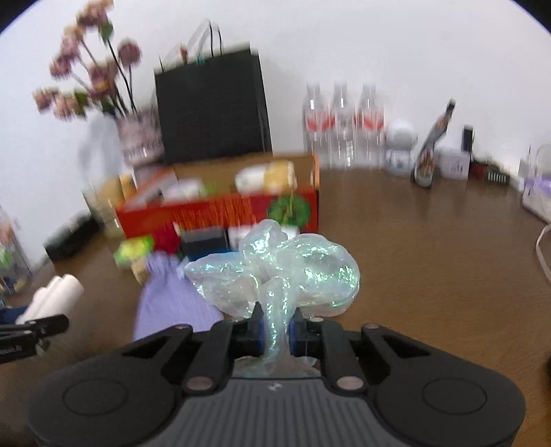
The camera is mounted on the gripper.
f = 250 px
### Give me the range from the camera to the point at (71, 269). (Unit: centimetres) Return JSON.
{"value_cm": 35.7}

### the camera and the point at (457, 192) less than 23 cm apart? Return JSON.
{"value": false}

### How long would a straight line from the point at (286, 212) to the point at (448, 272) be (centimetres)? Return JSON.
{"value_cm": 22.0}

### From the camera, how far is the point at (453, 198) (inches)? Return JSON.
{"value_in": 16.6}

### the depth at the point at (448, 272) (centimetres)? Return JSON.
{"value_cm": 25.2}

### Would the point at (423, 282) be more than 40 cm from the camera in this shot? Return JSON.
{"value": false}

